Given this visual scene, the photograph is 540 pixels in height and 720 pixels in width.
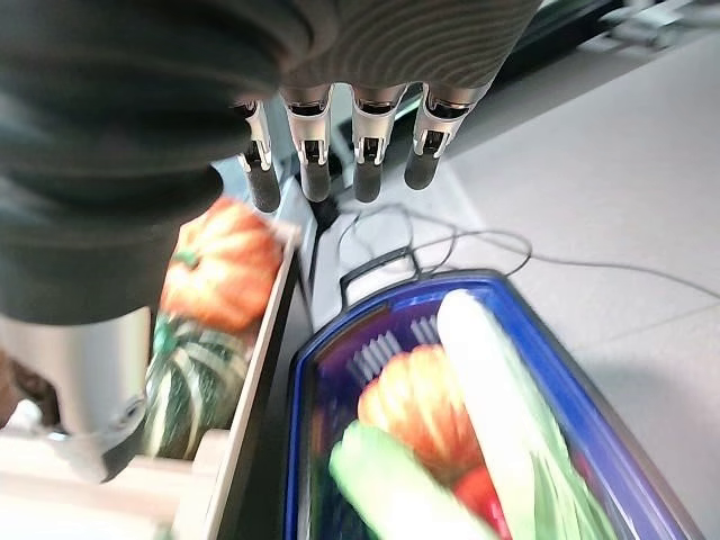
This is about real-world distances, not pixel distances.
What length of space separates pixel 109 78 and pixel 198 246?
1.798 feet

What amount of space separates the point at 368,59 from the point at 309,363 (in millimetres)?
506

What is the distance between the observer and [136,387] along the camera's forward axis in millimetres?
97

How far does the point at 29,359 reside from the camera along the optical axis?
0.259 feet

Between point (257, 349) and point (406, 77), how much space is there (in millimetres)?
442

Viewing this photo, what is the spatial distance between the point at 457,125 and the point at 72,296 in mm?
136

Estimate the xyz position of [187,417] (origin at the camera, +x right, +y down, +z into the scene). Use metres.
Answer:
(-0.168, 0.141, 0.386)

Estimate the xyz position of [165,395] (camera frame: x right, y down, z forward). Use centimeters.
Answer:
(-18.9, 11.5, 38.1)

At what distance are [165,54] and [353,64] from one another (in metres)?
0.047

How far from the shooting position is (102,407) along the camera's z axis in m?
0.092

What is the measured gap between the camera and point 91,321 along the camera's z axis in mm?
77

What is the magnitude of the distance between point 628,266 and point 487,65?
102.9cm

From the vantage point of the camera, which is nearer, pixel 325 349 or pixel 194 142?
pixel 194 142

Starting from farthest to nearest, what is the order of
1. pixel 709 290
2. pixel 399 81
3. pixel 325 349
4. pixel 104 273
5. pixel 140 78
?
1. pixel 709 290
2. pixel 325 349
3. pixel 399 81
4. pixel 104 273
5. pixel 140 78

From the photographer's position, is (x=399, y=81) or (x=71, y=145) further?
(x=399, y=81)

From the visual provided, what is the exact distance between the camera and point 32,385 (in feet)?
0.274

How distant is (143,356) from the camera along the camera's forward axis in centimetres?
9.5

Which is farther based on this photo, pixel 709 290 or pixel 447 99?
pixel 709 290

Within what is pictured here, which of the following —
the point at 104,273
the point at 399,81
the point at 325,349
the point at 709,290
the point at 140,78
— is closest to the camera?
the point at 140,78

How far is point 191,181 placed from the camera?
7.1cm

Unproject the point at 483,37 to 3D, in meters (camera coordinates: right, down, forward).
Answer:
(0.030, -0.053, 0.076)

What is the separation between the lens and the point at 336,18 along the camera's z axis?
0.068 metres

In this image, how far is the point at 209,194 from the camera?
7.7cm
